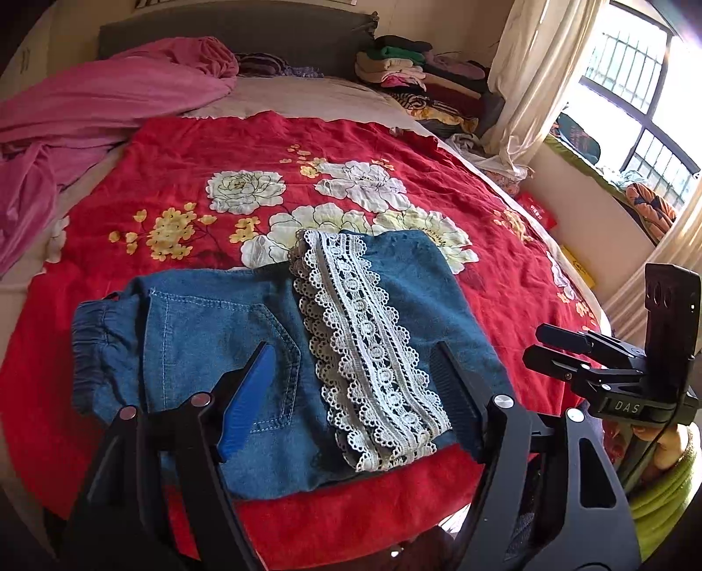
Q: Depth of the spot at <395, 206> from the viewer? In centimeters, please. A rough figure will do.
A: approx. 39 centimeters
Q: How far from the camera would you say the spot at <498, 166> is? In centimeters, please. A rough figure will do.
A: approx. 130 centimeters
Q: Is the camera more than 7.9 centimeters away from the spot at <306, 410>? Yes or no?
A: yes
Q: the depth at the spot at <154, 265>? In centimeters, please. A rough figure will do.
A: approx. 23 centimeters
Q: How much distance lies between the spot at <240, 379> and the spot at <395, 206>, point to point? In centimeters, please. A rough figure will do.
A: approx. 36 centimeters
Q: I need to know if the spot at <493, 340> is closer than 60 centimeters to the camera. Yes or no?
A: yes
